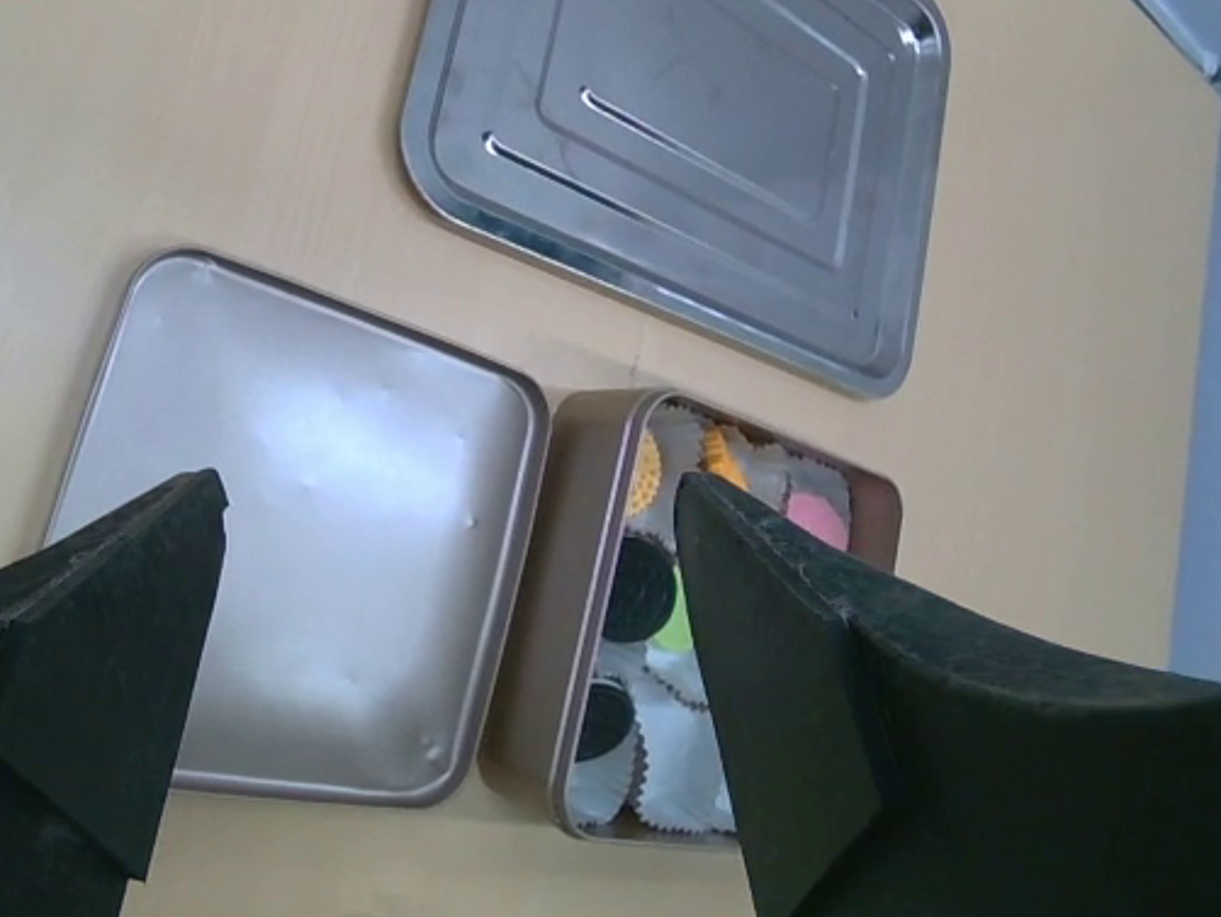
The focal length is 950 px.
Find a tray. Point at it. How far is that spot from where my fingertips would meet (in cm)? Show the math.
Where the fingertips would meet: pixel (447, 492), depth ≈ 14.9 cm
Tray: pixel (373, 448), depth ≈ 37.9 cm
Ahead = object depth - fingertip depth = 37.9 - 14.9 = 23.0 cm
Right of the fingertips ≈ -3.9 cm
Down from the fingertips ≈ 0.8 cm
Total distance = √(ahead² + right² + down²) = √(23.0² + (-3.9)² + 0.8²) = 23.3 cm
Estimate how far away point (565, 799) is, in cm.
35.7
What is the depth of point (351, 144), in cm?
37.8
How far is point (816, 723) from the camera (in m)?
0.09
